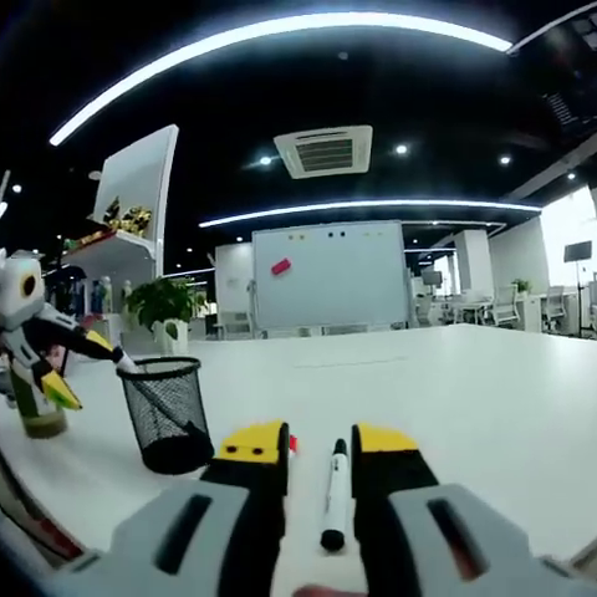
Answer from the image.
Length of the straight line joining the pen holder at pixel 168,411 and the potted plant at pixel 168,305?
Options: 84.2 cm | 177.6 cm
84.2 cm
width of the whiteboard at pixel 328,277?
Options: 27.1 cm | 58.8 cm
58.8 cm
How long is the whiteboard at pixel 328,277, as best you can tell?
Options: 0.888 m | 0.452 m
0.888 m
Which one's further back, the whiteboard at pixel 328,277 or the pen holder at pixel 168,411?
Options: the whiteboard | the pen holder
the whiteboard
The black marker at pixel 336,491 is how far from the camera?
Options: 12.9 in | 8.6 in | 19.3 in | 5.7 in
5.7 in
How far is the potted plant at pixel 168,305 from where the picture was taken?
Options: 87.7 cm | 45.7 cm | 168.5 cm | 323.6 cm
87.7 cm
